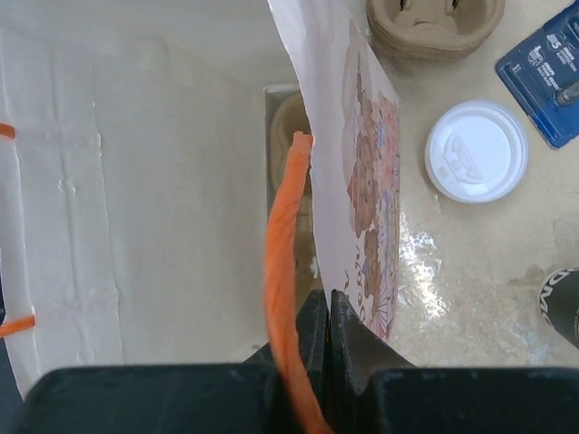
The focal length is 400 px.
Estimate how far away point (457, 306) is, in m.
0.407
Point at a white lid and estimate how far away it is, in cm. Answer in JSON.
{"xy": [475, 151], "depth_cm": 37.0}
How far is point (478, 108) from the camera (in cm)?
36.7
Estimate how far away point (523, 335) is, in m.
0.408
